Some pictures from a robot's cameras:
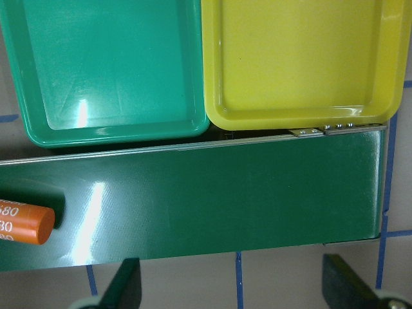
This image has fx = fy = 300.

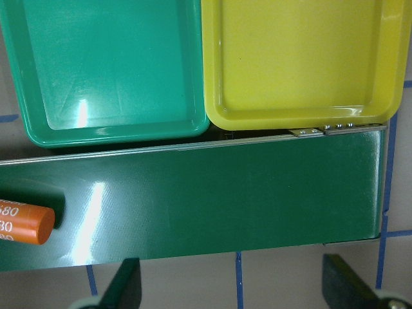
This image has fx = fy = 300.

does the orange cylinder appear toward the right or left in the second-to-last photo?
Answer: Left.
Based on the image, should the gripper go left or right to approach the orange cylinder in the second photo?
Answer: Left.
